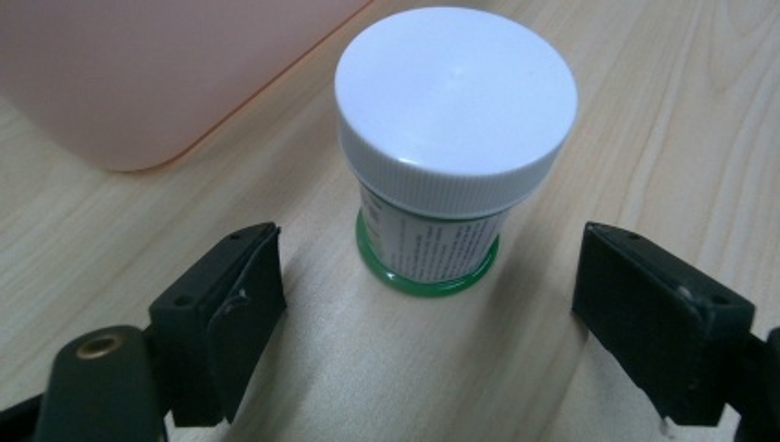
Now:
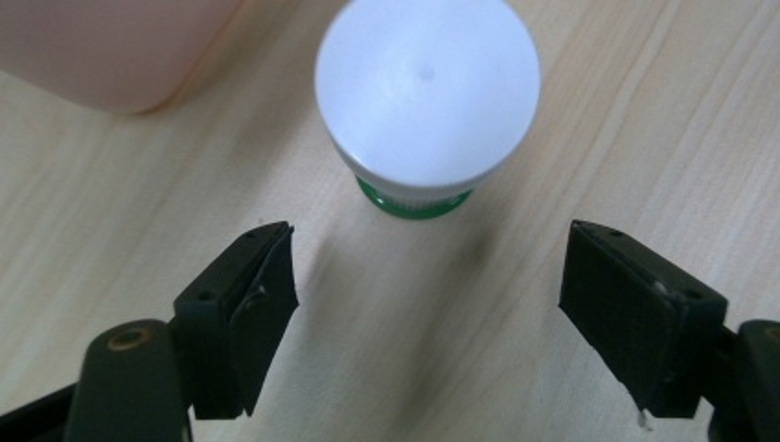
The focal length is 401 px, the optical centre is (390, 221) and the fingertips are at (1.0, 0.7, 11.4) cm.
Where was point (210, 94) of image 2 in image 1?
[213, 162]
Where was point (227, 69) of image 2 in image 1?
[235, 141]
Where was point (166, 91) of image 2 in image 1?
[167, 153]
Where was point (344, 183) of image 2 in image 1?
[345, 255]
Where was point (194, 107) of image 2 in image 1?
[191, 174]
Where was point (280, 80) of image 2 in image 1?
[288, 154]
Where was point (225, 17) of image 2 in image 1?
[243, 98]
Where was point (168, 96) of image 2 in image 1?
[168, 159]
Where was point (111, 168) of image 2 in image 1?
[82, 226]
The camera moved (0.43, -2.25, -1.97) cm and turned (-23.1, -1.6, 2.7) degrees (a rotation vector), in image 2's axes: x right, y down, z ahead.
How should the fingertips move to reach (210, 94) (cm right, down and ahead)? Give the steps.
In image 1: (213, 162)
Lens distortion: small
Corrected for the turn = (213, 162) rotated by (23.1, 1.6, -2.7) degrees = (193, -12)
Disparity in y = -12 - 94 = -106 px
Pixels from centre = -12 - 221 = -233 px
Depth = (focal length * move down - pixels from centre * move ahead) / disparity = (401 * (-2.25) - (-233) * (-1.97)) / (-106) = (-902.25 - 459.01) / (-106) = -1361.26 / (-106) = 12.8 cm
Right of the camera = (x - centre x) * depth / focal length = (210 - 390) * 12.8 / 401 = -5.7 cm
Down from the camera = (y - centre y) * depth / focal length = (94 - 221) * 12.8 / 401 = -4.1 cm
Offset = (right, down, depth) - fingertips = (-5.7, -4.1, 12.8) - (1.0, 0.7, 11.4) = (-6.7, -4.8, 1.4) cm
Between the fingers? no
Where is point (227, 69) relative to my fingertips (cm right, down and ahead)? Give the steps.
In image 1: (235, 141)
Lens distortion: small
Corrected for the turn = (235, 141) rotated by (23.1, 1.6, -2.7) degrees = (213, -42)
Disparity in y = -42 - 69 = -111 px
Pixels from centre = -42 - 221 = -263 px
Depth = (focal length * move down - pixels from centre * move ahead) / disparity = (401 * (-2.25) - (-263) * (-1.97)) / (-111) = (-902.25 - 518.11) / (-111) = -1420.36 / (-111) = 12.8 cm
Right of the camera = (x - centre x) * depth / focal length = (227 - 390) * 12.8 / 401 = -5.2 cm
Down from the camera = (y - centre y) * depth / focal length = (69 - 221) * 12.8 / 401 = -4.9 cm
Offset = (right, down, depth) - fingertips = (-5.2, -4.9, 12.8) - (1.0, 0.7, 11.4) = (-6.2, -5.6, 1.4) cm
Between the fingers? no
